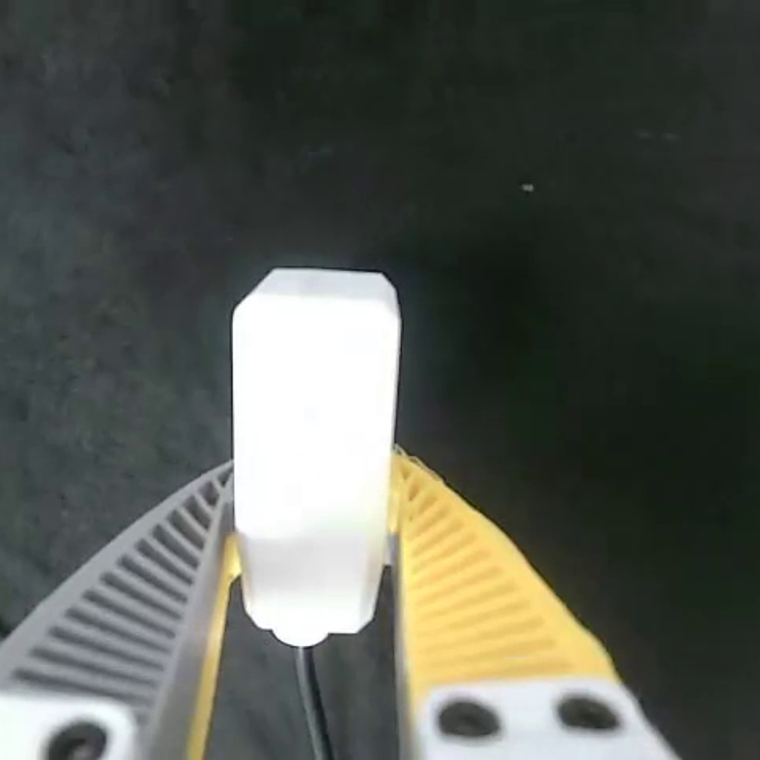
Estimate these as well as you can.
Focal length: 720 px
If I drew a straight line from the white connector @ (314, 428) to the plug @ (314, 380), how long would it be? Report lengths in cm. Digits only. 0.7
Quick check: the plug wider than 1 centimeter? True or false? True.
How long does the plug measure from end to end? Report lengths in cm. Digits only. 5.8
